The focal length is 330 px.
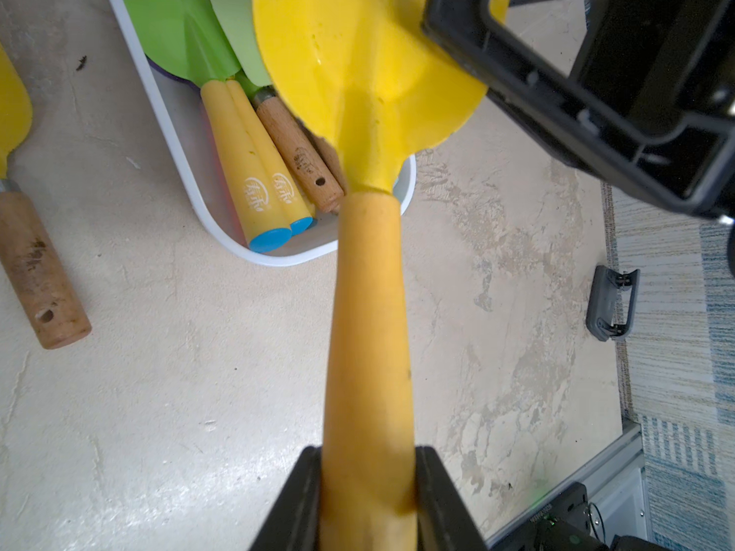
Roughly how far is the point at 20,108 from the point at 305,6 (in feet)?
0.632

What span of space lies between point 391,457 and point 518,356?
39.2 cm

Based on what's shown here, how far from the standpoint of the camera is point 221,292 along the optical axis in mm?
242

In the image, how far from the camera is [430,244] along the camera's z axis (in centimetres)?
35.0

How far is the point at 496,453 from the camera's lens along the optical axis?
384 millimetres

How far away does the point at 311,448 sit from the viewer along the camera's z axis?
9.4 cm

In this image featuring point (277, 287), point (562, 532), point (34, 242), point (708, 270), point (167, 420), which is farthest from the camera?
point (708, 270)

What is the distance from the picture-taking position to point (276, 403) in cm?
25.8

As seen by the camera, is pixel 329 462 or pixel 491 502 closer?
pixel 329 462

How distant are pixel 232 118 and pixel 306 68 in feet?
0.385

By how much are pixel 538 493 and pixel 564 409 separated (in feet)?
0.362

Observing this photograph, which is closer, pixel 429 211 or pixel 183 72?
pixel 183 72

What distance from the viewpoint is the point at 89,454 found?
200mm

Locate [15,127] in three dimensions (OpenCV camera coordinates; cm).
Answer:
(-19.2, -7.6, 18.2)

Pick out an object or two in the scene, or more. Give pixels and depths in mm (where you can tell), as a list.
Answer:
- yellow shovel [369, 321]
- table [169, 371]: 223 mm
- storage box [179, 140]

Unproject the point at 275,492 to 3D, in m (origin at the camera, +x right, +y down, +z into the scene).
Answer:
(-0.070, 0.155, 0.255)

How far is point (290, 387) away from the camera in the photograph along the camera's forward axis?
264mm

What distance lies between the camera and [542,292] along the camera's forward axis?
45.0 cm
